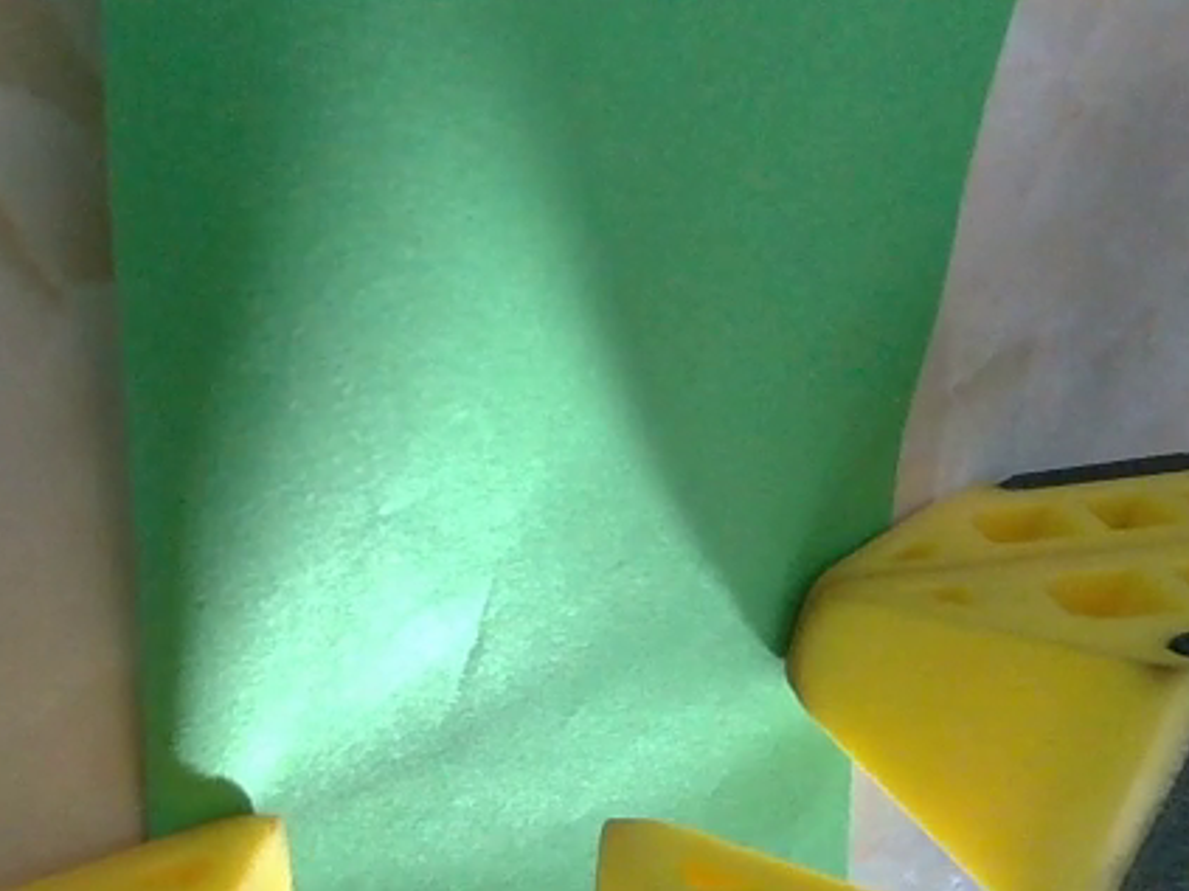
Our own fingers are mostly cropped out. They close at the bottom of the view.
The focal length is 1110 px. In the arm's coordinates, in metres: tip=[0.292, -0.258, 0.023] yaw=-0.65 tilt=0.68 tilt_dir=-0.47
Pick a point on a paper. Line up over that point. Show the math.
Paper: at (507, 290)
Spot straight below the gripper: (380, 819)
Offset right in the image ≈ 0.012 m
Offset up in the image ≈ 0.047 m
Image right, in the arm's axes = (cos(yaw), sin(yaw)) = (cos(-0.65), sin(-0.65)) = (0.796, -0.605)
Image up, in the arm's axes = (-sin(yaw), cos(yaw)) = (0.605, 0.796)
Move = offset right * image right + offset up * image up = 0.012 * (0.796, -0.605) + 0.047 * (0.605, 0.796) = (0.038, 0.030) m
Target = tip + move = (0.292, -0.258) + (0.038, 0.030) = (0.330, -0.228) m
Distance to move = sqrt(0.038^2 + 0.030^2) = 0.048 m
Lined up already (within 0.02 m)? 0.048 >= 0.02, so no
